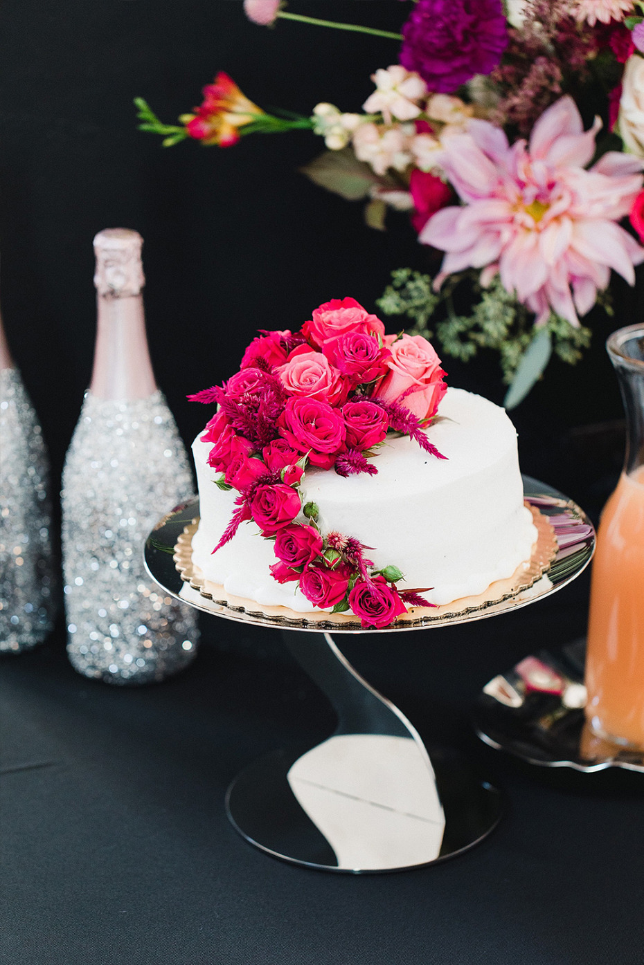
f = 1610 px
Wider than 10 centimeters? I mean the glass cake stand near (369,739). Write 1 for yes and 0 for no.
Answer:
1
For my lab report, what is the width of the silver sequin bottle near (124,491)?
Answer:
Approximately 9.0 centimeters
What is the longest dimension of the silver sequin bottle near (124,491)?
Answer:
Approximately 31.8 centimeters
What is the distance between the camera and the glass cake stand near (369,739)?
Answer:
Approximately 106.6 centimeters
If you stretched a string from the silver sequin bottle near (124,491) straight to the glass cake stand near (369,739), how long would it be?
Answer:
Approximately 24.2 centimeters
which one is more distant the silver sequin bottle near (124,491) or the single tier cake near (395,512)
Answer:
The silver sequin bottle
